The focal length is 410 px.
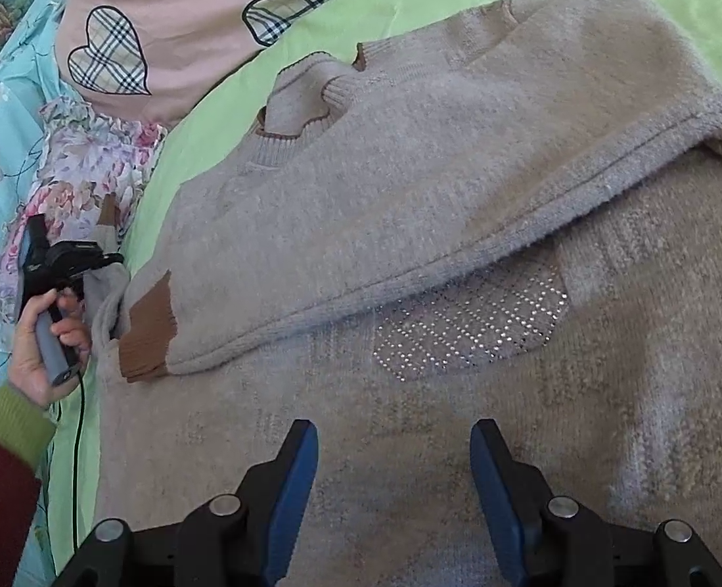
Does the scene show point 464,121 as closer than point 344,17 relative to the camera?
Yes

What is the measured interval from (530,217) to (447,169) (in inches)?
2.07

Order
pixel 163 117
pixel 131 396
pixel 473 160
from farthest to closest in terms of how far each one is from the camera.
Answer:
pixel 163 117, pixel 131 396, pixel 473 160

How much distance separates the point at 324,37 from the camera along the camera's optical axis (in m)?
0.356

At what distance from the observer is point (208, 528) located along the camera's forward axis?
2.65 inches

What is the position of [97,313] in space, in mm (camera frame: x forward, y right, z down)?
(378, -292, 15)

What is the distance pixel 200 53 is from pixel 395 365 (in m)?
0.538

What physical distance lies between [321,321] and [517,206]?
0.296 feet

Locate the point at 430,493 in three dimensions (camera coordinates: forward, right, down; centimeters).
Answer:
(11.1, 2.1, 6.1)

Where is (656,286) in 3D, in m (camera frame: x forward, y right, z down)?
(0.091, 0.082, -0.004)

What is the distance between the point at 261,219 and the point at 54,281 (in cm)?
29.5

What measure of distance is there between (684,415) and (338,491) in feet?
0.370

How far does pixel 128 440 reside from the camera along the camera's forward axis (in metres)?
0.241

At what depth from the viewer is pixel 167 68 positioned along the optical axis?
18.85 inches

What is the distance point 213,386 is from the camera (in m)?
0.203

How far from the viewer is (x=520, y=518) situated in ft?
0.223

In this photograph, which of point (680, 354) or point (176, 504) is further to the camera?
point (176, 504)

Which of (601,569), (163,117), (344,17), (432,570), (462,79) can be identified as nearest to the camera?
(601,569)

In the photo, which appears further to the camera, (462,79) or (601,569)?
(462,79)

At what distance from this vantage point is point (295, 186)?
0.238 metres

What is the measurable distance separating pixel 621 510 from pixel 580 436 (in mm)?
23

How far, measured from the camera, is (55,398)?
1.057ft

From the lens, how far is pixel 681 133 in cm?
9.0
